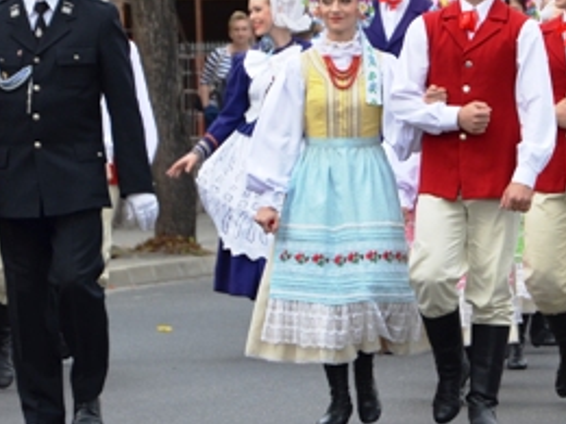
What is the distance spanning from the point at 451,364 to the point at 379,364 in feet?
9.76

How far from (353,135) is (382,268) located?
537mm

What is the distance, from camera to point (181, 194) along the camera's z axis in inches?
918

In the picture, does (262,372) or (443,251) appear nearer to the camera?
(443,251)

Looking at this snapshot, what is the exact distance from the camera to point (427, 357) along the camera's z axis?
49.1 ft

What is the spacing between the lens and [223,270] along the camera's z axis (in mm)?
15560

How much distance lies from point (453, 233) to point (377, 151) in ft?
1.57

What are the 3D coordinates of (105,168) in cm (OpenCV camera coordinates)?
(-67, -16, 1121)

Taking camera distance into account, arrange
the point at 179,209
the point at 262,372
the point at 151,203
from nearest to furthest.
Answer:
the point at 151,203 < the point at 262,372 < the point at 179,209

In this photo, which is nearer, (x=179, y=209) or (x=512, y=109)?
(x=512, y=109)

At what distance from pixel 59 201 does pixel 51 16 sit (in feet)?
2.38

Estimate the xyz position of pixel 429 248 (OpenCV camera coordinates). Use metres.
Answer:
(0.56, 0.14, 11.39)

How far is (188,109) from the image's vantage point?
113 feet

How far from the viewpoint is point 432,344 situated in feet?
38.0

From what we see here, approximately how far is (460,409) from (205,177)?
4040 mm

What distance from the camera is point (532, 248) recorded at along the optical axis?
1232 cm

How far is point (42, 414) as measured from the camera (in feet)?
36.4

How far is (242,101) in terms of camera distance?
14805 millimetres

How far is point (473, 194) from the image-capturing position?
11.4 metres

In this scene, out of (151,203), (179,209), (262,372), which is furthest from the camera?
(179,209)

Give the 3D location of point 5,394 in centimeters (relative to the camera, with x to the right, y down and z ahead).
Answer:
(-125, 83, 1348)

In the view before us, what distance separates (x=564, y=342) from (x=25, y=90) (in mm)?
2692
